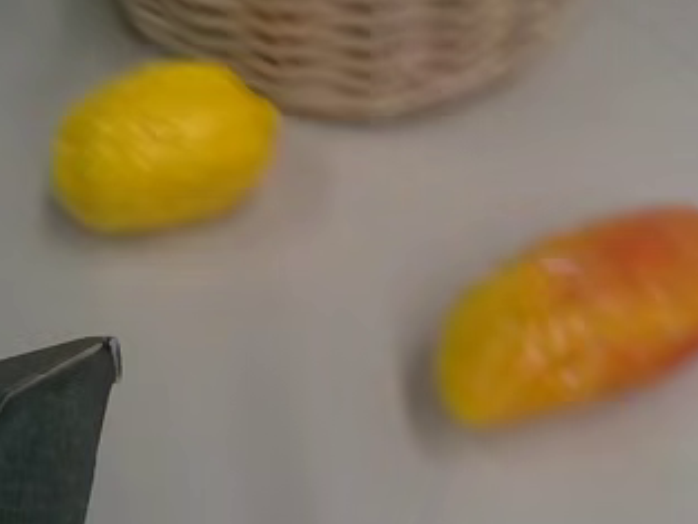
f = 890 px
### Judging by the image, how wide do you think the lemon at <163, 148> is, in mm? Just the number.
69

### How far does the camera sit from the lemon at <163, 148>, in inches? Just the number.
10.7

